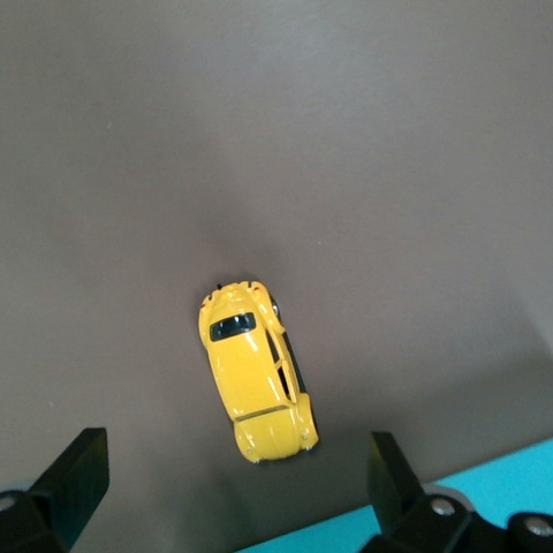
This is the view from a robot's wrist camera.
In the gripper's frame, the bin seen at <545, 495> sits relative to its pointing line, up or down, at 4.9cm down.
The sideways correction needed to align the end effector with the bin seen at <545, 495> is 14.1cm to the right.
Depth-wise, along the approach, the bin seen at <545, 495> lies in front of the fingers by 3.9cm.
